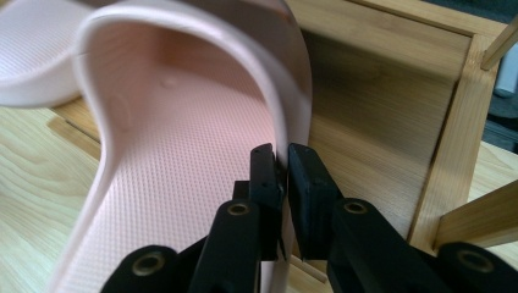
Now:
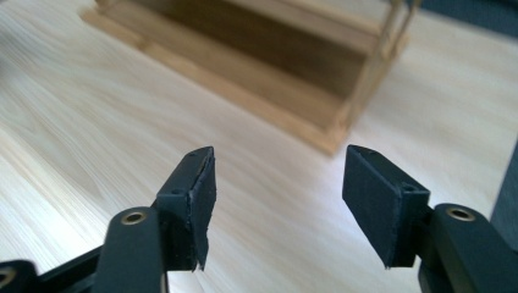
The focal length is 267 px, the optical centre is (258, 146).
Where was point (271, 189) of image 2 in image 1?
out of view
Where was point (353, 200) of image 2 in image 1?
on the gripper
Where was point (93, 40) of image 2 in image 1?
[66, 158]
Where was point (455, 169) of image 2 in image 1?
out of view
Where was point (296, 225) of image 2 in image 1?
out of view
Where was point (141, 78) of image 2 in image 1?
hidden
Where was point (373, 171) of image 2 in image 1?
on the gripper
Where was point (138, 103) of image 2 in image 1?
hidden
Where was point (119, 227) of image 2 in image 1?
on the gripper
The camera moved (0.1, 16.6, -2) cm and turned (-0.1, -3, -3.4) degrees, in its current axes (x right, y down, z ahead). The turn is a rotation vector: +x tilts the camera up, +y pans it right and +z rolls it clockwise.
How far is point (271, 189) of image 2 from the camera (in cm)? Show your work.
In image 1: out of view, so can't triangulate
Estimated depth ~ 28.1 cm
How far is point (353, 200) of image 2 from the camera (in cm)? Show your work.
In image 1: it moves with the camera, so can't triangulate
Estimated depth ~ 9.5 cm
